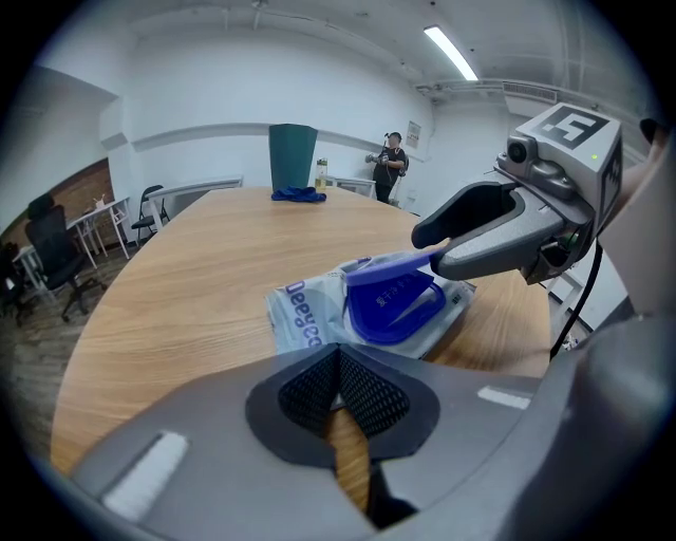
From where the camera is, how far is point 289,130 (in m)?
0.487

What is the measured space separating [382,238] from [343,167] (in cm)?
291.4

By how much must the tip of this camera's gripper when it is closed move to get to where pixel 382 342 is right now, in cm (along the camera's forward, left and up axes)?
(0.6, -2.9, -0.8)

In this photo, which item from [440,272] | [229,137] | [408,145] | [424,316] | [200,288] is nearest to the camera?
[440,272]

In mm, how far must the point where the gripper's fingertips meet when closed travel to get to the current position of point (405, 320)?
49

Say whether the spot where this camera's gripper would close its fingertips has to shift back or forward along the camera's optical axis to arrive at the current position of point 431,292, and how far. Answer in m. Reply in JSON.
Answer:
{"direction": "forward", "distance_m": 0.034}

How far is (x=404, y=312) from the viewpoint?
125 mm

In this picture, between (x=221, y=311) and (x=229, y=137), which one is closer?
(x=221, y=311)

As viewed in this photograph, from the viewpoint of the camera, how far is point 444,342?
121mm

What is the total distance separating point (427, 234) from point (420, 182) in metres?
4.450

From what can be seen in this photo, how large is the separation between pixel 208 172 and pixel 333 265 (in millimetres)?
2746

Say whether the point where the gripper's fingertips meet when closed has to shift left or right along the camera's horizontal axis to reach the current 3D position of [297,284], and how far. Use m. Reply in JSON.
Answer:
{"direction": "left", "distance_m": 0.042}

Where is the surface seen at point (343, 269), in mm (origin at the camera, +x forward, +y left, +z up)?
(156, -7, -5)

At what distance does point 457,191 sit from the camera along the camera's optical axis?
0.112m

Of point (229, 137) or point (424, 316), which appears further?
point (229, 137)

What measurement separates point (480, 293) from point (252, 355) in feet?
0.964

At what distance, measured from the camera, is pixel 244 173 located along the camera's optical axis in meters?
2.009

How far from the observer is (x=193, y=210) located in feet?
1.255

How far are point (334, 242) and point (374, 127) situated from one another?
331.9cm

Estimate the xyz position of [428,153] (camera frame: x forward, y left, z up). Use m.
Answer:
(3.090, -2.237, 2.730)

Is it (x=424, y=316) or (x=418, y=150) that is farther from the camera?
(x=418, y=150)

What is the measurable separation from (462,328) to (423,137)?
4488mm

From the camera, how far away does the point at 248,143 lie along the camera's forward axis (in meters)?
1.790

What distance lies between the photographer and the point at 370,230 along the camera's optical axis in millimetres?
349

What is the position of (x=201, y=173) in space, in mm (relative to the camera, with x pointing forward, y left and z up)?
(1681, 1948, 1320)

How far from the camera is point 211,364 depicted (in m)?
0.088

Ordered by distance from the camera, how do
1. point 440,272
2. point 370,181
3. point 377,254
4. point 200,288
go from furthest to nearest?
point 370,181, point 377,254, point 200,288, point 440,272
